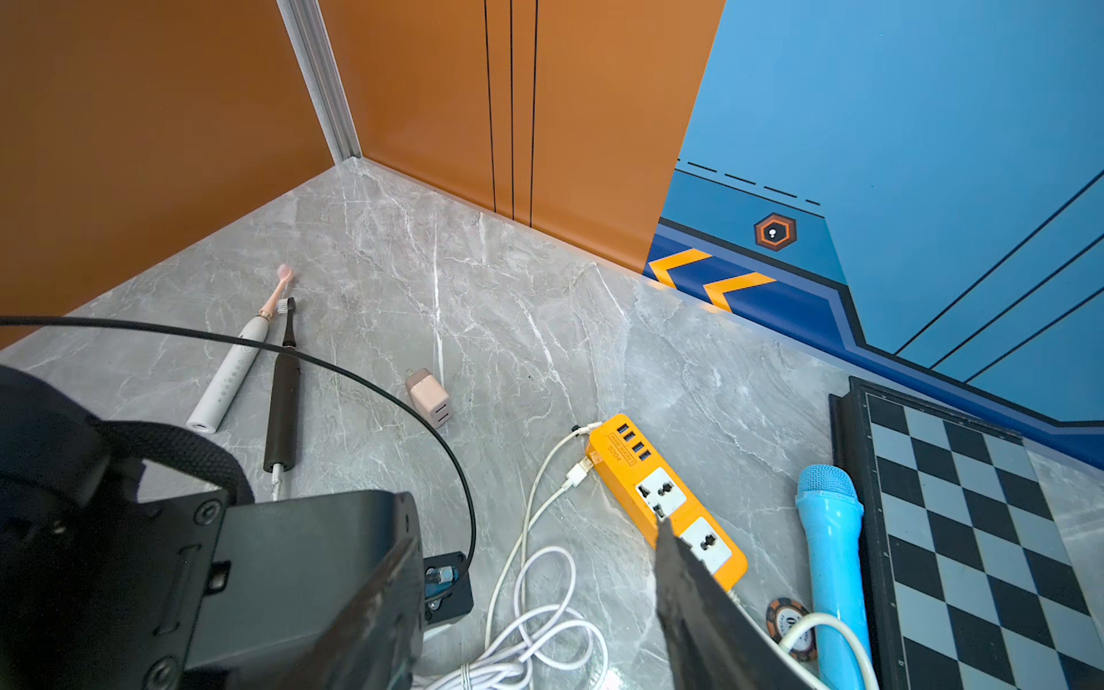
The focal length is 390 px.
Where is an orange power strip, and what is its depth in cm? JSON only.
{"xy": [663, 502], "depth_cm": 34.4}
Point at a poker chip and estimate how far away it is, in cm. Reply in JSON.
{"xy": [783, 624], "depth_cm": 31.5}
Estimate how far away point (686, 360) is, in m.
0.478
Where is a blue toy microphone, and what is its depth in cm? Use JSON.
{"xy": [830, 539], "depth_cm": 32.7}
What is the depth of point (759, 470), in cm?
39.8
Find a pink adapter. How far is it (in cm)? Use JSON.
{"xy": [428, 396], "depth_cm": 38.5}
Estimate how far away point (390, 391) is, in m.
0.432
